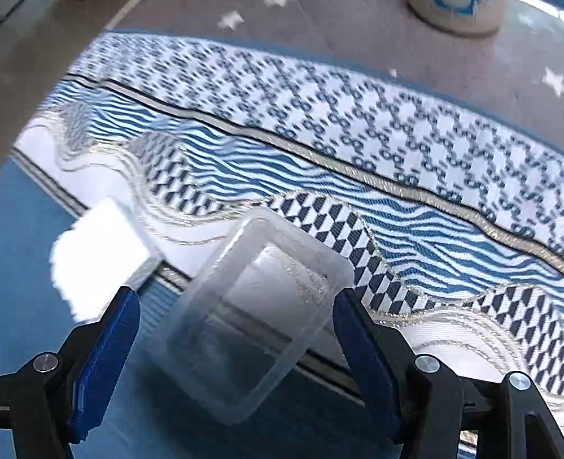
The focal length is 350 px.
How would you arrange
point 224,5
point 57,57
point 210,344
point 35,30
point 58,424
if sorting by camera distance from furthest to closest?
point 35,30 → point 57,57 → point 224,5 → point 210,344 → point 58,424

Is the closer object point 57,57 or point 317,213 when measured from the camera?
point 317,213

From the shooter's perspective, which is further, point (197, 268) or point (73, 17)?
point (73, 17)

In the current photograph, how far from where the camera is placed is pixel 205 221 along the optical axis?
0.207 m

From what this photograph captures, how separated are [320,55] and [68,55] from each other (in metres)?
2.049

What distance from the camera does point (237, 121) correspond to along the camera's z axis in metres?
0.229

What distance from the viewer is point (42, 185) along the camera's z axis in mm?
258

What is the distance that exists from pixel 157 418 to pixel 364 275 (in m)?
0.144

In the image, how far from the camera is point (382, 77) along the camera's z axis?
0.712ft

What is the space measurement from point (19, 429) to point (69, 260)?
165 mm

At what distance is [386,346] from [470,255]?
0.105m

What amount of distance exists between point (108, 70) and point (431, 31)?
300mm

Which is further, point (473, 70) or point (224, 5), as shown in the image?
point (224, 5)

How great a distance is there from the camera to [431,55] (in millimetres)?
224

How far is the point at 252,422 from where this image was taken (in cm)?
16.5

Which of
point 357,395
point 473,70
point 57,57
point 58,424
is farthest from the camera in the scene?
point 57,57

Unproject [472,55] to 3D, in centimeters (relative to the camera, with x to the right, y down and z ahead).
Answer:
(15.4, -13.0, 21.6)

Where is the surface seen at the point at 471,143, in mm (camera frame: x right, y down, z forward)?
(119, -50, 187)

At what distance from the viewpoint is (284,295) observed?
7.28 inches

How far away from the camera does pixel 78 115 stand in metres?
0.275

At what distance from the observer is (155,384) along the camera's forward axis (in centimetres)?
18.2

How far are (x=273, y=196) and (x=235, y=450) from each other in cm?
14.6

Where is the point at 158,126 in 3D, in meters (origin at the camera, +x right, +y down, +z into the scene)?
(-0.093, -0.078, 0.243)
